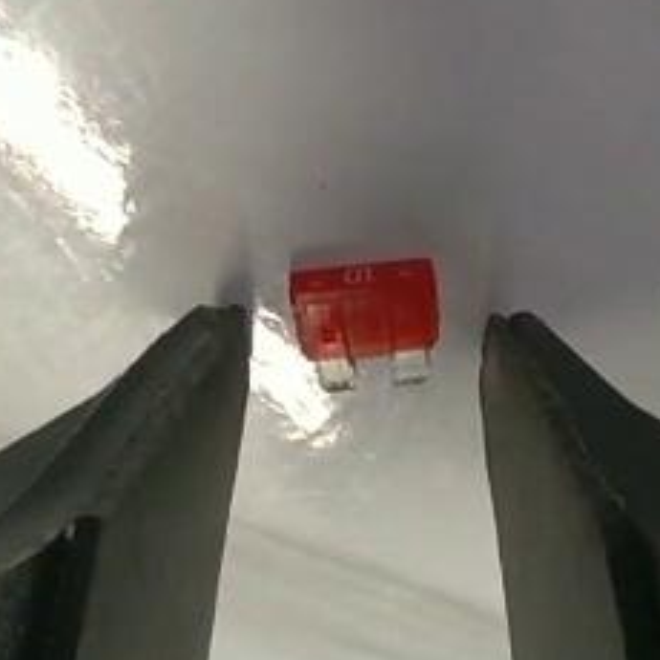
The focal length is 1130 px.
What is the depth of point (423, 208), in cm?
14.6
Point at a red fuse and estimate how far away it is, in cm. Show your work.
Pixel: (354, 311)
Opposite edges: (297, 332), (437, 318)
Size in pixels = √((437 − 297)² + (332 − 318)²) = 141 px
True size ≈ 1.9 cm
Distance from the camera = focal length × true size ÷ size in pixels = 1130 × 1.9 ÷ 141 = 15.2 cm
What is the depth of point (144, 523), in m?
0.086
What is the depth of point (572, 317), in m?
0.154
